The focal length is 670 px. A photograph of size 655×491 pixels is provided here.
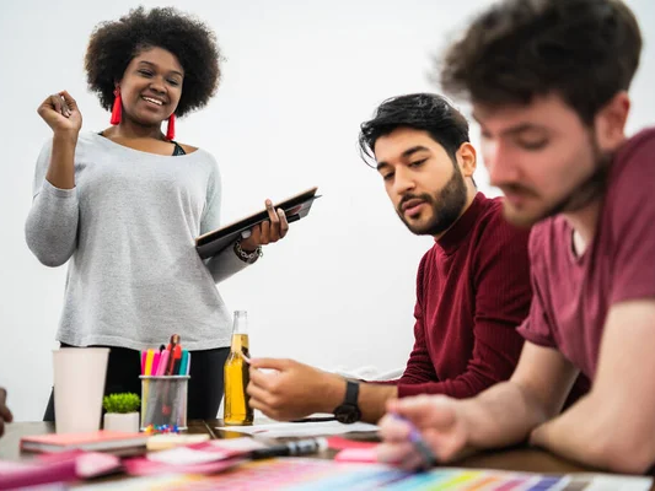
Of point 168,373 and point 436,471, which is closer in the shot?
point 436,471

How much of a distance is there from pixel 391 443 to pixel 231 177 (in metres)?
2.39

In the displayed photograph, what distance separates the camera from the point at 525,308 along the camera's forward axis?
1.22 meters

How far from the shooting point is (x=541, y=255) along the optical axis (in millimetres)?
963

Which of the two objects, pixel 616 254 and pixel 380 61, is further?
pixel 380 61

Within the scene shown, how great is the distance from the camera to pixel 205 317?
5.64 ft

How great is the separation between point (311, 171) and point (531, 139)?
232 cm

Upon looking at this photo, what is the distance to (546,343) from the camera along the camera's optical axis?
953mm

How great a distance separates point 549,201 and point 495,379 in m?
0.47

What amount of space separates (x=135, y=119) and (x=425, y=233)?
0.88m

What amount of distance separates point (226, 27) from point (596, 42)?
8.31 ft

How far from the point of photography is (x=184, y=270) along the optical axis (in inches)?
68.1

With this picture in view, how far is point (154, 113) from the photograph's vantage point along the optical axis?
6.03 ft

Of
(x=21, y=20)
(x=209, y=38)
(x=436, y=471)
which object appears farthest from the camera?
(x=21, y=20)

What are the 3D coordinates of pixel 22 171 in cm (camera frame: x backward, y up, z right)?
(-280, 31, -127)

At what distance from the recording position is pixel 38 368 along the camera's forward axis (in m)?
2.68

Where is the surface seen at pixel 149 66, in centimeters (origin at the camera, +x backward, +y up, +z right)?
(-188, 50, -50)

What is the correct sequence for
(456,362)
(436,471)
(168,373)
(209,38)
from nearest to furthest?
(436,471)
(168,373)
(456,362)
(209,38)

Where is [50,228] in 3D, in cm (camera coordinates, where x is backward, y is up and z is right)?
(-162, 4, -67)

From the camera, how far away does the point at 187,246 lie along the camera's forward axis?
5.77ft

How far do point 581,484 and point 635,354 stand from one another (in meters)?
0.15

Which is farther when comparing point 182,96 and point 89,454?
point 182,96

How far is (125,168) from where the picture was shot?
1732 millimetres
